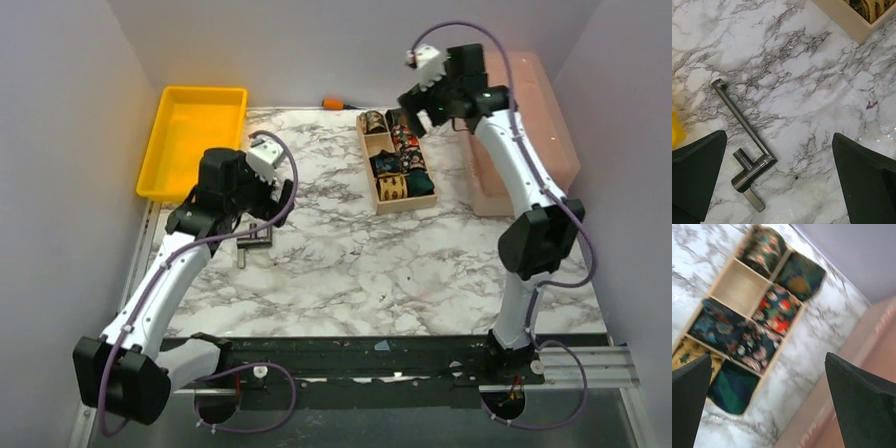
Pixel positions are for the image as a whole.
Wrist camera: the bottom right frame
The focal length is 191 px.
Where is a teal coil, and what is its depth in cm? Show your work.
Position in the image: (733, 387)
Opposite edges: (721, 408), (743, 368)
Apparent span = sqrt((743 - 721)^2 + (408 - 368)^2) = 46 px
True span ≈ 7.0 cm
Depth = focal length * true span / apparent span = 191 * 7.0 / 46 = 29.1 cm
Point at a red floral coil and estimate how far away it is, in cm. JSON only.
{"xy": [777, 309], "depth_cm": 31.1}
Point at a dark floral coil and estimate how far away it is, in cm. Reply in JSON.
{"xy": [719, 324], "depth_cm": 29.5}
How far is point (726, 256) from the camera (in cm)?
37.0
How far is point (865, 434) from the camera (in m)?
0.083
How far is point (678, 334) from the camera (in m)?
0.348
